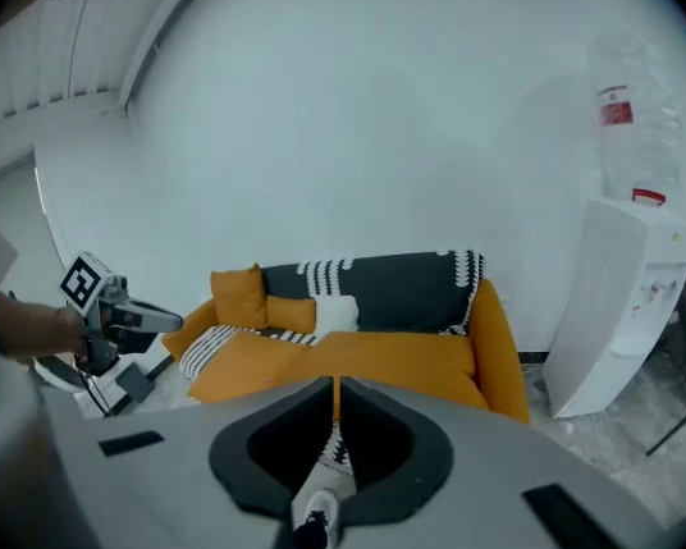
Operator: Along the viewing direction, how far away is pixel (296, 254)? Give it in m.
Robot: 1.00
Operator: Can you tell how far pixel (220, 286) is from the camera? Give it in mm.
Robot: 1092
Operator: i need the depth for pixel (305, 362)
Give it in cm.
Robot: 53
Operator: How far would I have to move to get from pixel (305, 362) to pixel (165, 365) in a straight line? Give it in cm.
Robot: 193
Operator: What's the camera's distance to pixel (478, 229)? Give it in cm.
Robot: 61
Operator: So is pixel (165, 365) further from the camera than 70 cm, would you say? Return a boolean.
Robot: True
